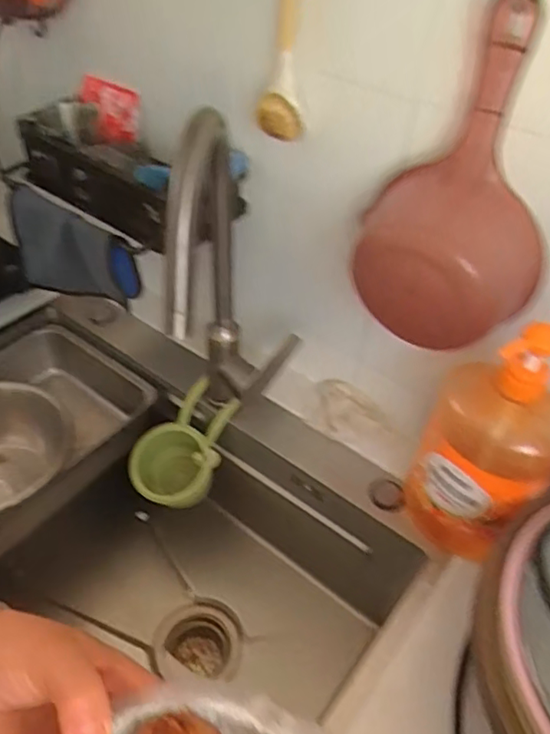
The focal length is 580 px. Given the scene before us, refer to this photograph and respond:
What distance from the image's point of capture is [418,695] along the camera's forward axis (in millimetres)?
510

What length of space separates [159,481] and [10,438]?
209mm

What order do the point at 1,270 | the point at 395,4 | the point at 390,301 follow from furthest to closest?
1. the point at 1,270
2. the point at 390,301
3. the point at 395,4

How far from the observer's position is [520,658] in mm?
399

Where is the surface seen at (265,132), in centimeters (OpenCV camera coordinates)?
(-1.0, -22.5, 56.2)

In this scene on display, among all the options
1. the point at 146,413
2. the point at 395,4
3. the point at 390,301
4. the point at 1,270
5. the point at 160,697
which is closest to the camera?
the point at 160,697

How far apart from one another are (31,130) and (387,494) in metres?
0.587

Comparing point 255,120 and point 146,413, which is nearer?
point 255,120

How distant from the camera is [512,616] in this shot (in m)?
0.422

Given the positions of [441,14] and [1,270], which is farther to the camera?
[1,270]

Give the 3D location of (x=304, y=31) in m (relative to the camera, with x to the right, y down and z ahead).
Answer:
(0.025, -0.280, 0.492)

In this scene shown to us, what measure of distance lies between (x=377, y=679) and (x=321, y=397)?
332 millimetres

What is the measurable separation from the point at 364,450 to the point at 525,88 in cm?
40.5

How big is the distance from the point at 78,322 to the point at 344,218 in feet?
1.373

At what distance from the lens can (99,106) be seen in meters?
0.707

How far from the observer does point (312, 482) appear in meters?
0.671

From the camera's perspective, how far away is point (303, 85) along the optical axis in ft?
1.719

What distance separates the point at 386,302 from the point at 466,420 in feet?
0.433

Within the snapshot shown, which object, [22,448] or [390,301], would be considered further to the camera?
[22,448]

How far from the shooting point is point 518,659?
0.399 meters

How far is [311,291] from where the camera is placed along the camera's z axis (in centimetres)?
72.1

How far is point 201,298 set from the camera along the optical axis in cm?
72.3

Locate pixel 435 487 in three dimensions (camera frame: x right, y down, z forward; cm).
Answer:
(15.7, 11.8, 56.9)
